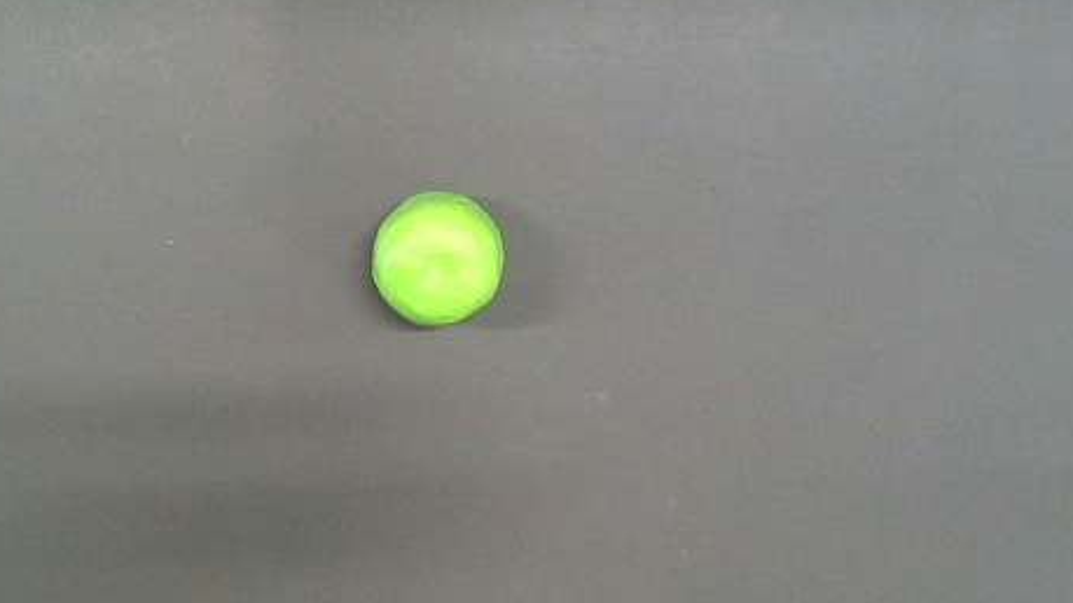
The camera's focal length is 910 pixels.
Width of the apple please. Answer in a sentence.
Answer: I'd put it at 78 mm.
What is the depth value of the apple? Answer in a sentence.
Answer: It's about 509 mm away.
